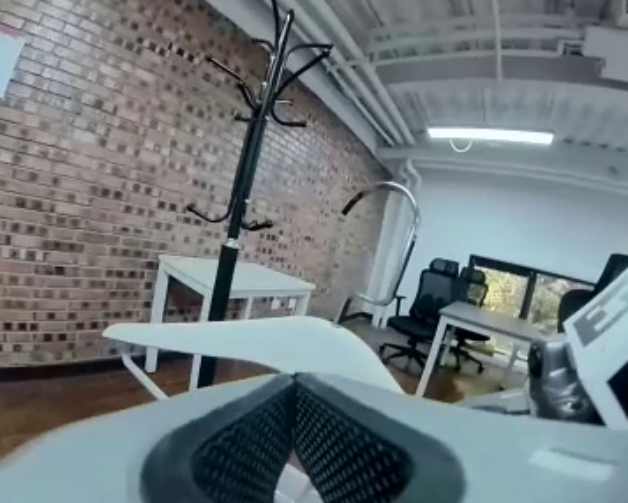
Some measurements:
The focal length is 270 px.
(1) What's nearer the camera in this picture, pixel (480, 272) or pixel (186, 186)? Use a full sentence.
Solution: In the depth comparison of pixel (480, 272) and pixel (186, 186), the closer one is pixel (186, 186).
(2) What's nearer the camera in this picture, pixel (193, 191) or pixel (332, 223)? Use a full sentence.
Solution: In the depth comparison of pixel (193, 191) and pixel (332, 223), the closer one is pixel (193, 191).
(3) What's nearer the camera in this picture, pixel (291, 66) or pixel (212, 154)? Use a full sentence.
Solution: In the depth comparison of pixel (291, 66) and pixel (212, 154), the closer one is pixel (212, 154).
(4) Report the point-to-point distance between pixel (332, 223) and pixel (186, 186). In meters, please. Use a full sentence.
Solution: distance from pixel (332, 223) to pixel (186, 186) is roughly 1.76 m
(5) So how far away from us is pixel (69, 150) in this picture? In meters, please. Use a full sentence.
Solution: Measured from the camera, pixel (69, 150) is 0.90 m away.
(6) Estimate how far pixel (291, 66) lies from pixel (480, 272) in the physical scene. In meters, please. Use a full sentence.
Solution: Pixel (480, 272) and pixel (291, 66) are 3.24 m apart.
